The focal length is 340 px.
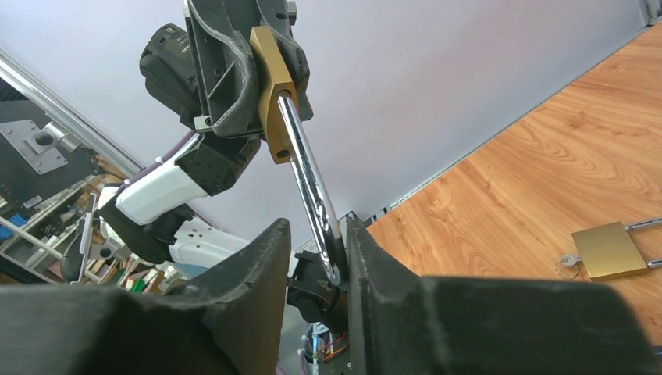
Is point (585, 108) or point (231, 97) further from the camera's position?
point (585, 108)

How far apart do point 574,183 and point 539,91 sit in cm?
32.4

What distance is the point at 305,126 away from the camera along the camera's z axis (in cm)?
73.0

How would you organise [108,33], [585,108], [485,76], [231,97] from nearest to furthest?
[231,97] < [585,108] < [108,33] < [485,76]

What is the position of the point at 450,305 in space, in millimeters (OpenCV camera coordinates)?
(12, 12, 33)

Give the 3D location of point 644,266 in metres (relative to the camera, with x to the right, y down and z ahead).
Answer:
(0.323, 0.083, 0.339)

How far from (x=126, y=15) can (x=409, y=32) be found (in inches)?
20.96

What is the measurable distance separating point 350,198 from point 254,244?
714 mm

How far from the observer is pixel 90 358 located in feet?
0.10

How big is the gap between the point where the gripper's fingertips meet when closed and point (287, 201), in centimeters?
67.4

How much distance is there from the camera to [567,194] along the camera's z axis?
0.47 meters

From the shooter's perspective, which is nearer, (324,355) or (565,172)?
(565,172)

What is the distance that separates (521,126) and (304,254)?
477 mm

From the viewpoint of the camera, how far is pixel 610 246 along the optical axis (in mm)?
370

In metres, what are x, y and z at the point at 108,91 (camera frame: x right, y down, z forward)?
(-0.441, -0.189, 0.669)

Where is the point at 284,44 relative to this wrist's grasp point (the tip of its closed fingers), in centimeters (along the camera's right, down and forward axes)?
(-1.5, -8.6, 1.3)

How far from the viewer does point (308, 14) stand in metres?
0.63

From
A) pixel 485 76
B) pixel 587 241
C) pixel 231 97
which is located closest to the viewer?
pixel 231 97

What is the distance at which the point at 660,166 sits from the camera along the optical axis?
41.2cm

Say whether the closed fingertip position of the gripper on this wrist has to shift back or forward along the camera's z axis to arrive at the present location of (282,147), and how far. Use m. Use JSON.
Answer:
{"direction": "forward", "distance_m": 0.030}

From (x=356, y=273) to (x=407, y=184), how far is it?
0.74 meters

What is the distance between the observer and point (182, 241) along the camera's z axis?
19.80 inches

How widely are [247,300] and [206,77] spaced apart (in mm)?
182

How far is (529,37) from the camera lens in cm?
66.3

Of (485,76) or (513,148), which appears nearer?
(513,148)

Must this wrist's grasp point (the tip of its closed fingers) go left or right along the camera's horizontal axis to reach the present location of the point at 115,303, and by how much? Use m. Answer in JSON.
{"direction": "left", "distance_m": 0.016}

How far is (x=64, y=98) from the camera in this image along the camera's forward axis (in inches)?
26.39
